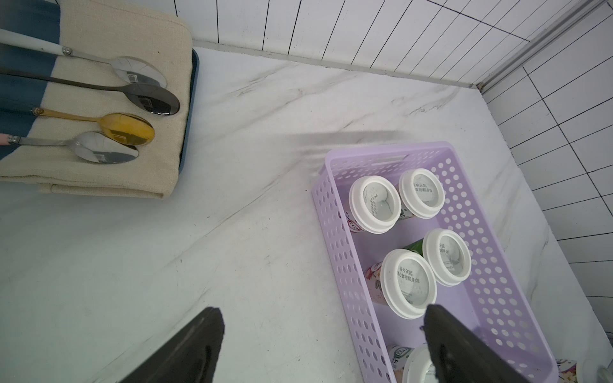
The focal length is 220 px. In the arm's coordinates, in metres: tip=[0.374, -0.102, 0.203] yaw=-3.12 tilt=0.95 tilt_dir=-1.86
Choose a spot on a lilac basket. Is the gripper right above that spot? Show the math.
Lilac basket: pixel (334, 212)
Where the gripper would land: (254, 302)
Gap right in the image ~ 0.077 m
Gap up in the image ~ 0.094 m
Image right, in the arm's axes = (cos(yaw), sin(yaw)) = (cos(-3.12), sin(-3.12)) = (-1.000, -0.022)
Image up, in the arm's axes = (-sin(yaw), cos(yaw)) = (0.022, -1.000)
Move = gap right * image right + gap up * image up = 0.077 * (-1.000, -0.022) + 0.094 * (0.022, -1.000) = (-0.075, -0.096) m
Goal = tip + move = (0.374, -0.102) + (-0.075, -0.096) = (0.299, -0.198) m
Distance to move = sqrt((-0.075)**2 + (-0.096)**2) = 0.122 m
Lined up (within 0.02 m)? 0.122 >= 0.02, so no
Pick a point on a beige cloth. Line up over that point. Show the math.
Beige cloth: pixel (116, 29)
Where the gripper would land: (254, 302)
Gap right in the image ~ -0.209 m
Gap up in the image ~ 0.296 m
Image right, in the arm's axes = (cos(yaw), sin(yaw)) = (cos(-3.12), sin(-3.12)) = (-1.000, -0.022)
Image up, in the arm's axes = (-sin(yaw), cos(yaw)) = (0.022, -1.000)
Move = gap right * image right + gap up * image up = -0.209 * (-1.000, -0.022) + 0.296 * (0.022, -1.000) = (0.216, -0.291) m
Goal = tip + move = (0.374, -0.102) + (0.216, -0.291) = (0.590, -0.393) m
Distance to move = sqrt(0.216**2 + (-0.291)**2) = 0.362 m
Already lined up (within 0.02 m)? 0.362 >= 0.02, so no
